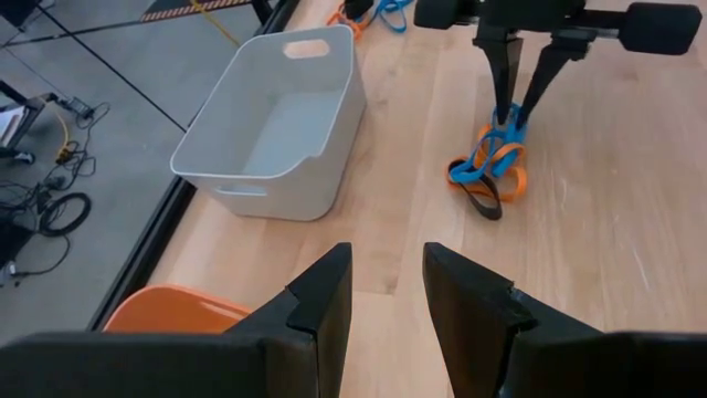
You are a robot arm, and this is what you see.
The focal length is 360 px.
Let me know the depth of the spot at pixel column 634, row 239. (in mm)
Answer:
252 mm
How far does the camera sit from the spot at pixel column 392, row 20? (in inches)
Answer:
19.1 in
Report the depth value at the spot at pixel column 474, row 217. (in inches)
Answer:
11.7 in
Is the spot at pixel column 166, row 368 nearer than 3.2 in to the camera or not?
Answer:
yes
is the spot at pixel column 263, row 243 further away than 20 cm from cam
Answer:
yes
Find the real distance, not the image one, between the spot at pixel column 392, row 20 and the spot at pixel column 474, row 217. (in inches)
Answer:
12.8 in
